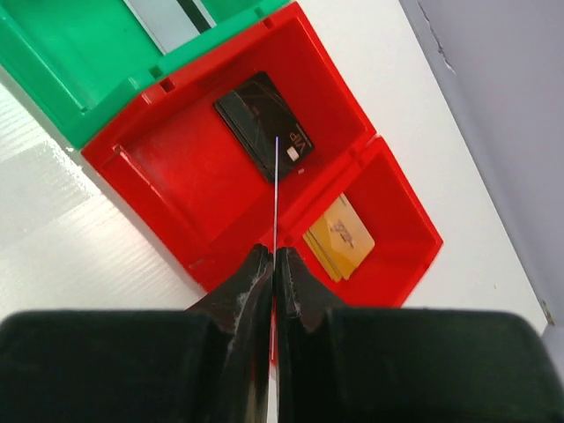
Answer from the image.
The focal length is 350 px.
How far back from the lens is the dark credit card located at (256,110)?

30.5 cm.

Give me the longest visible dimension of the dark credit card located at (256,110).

8.5 cm.

